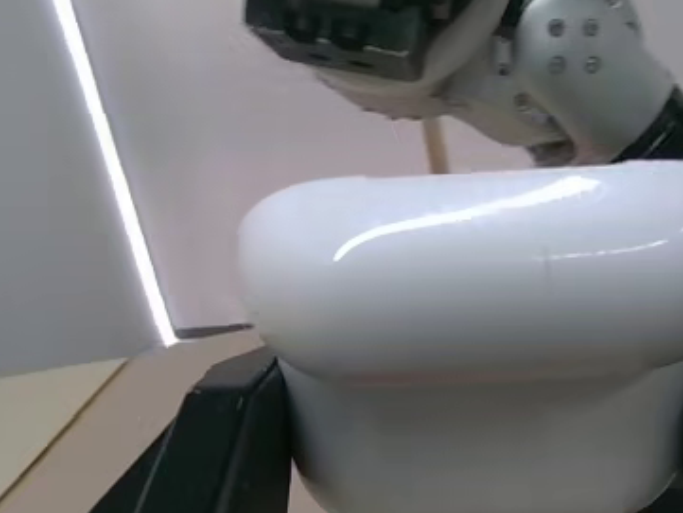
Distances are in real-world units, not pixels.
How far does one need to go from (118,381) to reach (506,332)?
2.148 feet

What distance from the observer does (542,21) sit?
25.1 cm

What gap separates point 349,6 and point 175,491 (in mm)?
130

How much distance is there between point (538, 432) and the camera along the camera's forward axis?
86 millimetres

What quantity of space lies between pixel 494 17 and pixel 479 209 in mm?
176

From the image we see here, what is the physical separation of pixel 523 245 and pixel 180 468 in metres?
0.040

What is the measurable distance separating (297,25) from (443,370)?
0.118 meters

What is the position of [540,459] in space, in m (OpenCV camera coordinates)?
(0.024, 0.025, 0.087)

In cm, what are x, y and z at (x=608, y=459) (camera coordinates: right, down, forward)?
(3.2, 2.5, 8.5)

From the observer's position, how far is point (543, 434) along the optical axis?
0.086m

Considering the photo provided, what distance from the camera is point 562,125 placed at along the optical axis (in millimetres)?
271

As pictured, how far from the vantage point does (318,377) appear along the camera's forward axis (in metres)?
0.077

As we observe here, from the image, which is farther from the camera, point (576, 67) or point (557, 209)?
point (576, 67)

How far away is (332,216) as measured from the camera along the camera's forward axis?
76 millimetres

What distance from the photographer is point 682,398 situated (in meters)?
0.084

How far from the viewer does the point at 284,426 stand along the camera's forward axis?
92 mm

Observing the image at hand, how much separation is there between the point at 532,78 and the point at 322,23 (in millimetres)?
111

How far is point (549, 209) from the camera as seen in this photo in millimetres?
74

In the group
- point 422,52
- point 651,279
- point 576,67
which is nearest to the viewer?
point 651,279

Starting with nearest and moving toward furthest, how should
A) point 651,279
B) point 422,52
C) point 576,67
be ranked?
point 651,279 → point 422,52 → point 576,67

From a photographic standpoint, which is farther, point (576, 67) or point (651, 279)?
point (576, 67)

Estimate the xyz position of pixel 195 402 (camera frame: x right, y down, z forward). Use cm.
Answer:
(-1.6, 1.6, 8.2)

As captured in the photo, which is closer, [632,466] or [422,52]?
[632,466]
